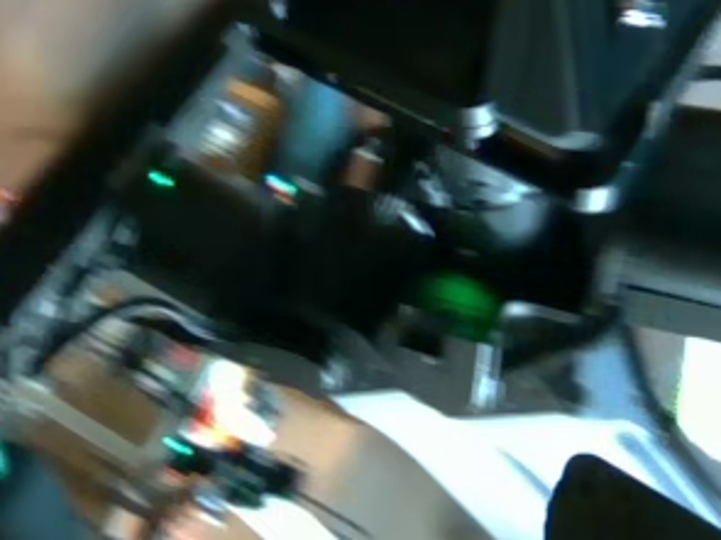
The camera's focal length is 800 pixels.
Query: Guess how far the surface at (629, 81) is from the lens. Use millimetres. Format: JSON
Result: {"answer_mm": 156}
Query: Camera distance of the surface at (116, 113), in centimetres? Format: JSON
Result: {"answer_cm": 36.7}
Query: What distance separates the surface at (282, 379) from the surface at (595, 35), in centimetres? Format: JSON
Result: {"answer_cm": 22.0}
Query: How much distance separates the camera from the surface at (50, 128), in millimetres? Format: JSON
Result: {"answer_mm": 304}
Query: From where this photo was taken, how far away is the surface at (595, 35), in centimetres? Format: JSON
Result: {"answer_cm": 14.2}
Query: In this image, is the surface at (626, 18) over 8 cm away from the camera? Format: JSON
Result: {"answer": true}
